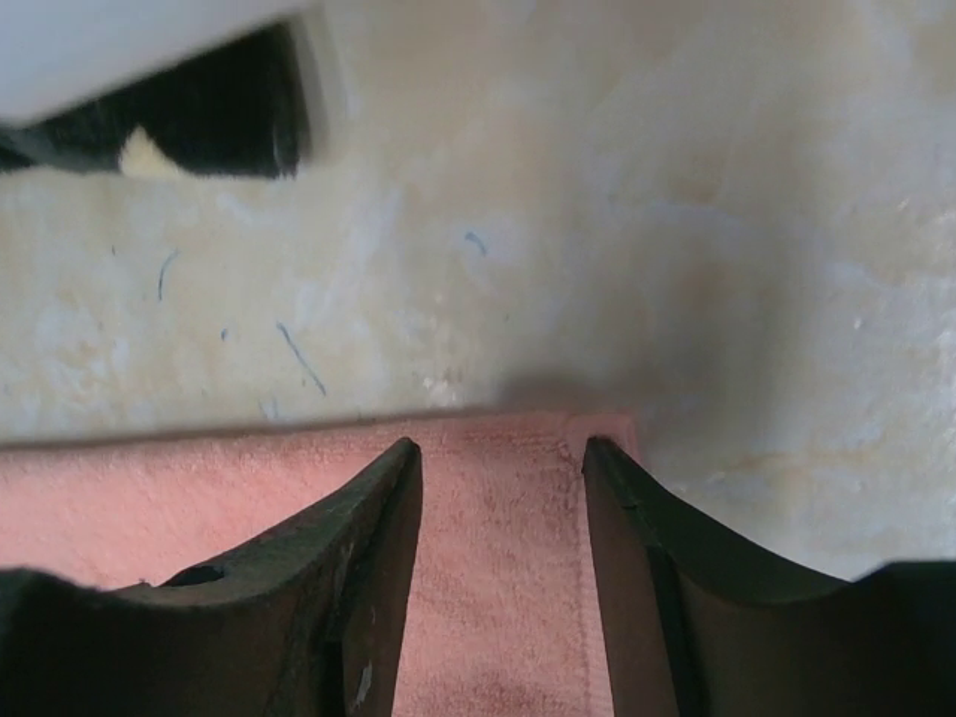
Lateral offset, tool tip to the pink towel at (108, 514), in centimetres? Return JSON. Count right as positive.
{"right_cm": -15.2}
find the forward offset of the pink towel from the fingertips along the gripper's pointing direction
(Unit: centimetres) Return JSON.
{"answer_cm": 3.1}
